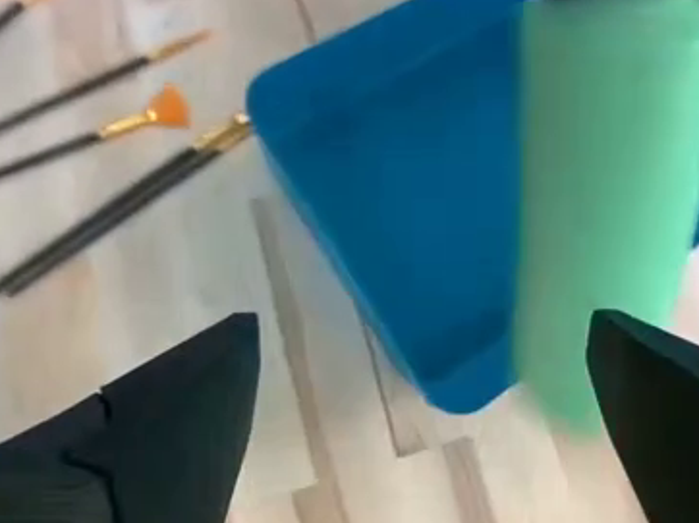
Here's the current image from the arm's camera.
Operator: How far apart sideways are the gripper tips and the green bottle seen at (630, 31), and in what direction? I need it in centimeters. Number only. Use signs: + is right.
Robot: 3.8
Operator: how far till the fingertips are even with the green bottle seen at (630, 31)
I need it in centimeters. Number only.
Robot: 3.4
